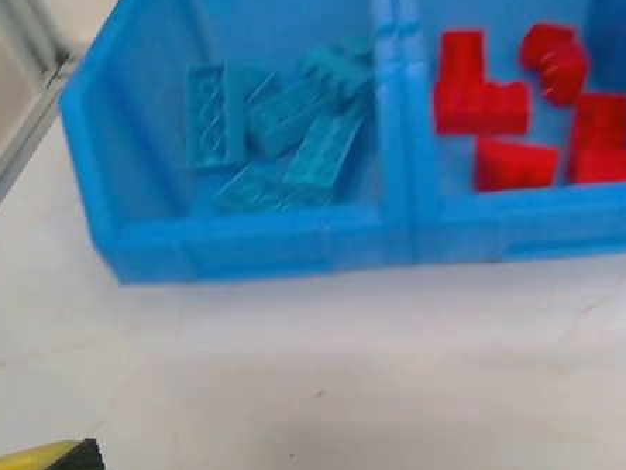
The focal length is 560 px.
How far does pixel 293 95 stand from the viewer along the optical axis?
39.0 centimetres

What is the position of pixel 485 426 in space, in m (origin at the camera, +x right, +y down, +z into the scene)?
(0.075, 0.084, 0.231)

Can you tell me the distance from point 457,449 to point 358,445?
43 millimetres

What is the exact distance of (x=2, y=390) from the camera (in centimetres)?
29.3

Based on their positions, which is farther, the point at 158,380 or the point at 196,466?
the point at 158,380

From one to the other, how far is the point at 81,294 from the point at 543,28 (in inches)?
13.94

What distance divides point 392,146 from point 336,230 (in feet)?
0.154

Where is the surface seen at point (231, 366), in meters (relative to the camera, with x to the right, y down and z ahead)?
(-0.040, 0.065, 0.277)

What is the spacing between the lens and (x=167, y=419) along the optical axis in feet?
0.864

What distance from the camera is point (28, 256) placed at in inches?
14.18

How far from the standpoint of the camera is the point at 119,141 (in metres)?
0.284

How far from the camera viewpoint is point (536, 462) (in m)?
0.217

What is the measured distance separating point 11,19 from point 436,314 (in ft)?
1.615

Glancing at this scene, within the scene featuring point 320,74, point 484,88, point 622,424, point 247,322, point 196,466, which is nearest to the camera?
point 622,424

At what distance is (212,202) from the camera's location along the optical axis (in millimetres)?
355

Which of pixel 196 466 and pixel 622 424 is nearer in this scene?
pixel 622 424

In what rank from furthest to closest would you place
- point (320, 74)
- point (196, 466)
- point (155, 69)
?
point (320, 74) → point (155, 69) → point (196, 466)

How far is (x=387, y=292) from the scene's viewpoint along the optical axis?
0.290 meters

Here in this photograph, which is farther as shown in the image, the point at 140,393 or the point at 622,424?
the point at 140,393

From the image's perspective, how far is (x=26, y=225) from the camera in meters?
0.382

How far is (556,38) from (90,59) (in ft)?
0.976

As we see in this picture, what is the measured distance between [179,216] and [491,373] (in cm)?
20.1

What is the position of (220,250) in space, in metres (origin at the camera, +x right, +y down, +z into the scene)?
(-0.044, 0.008, 0.273)
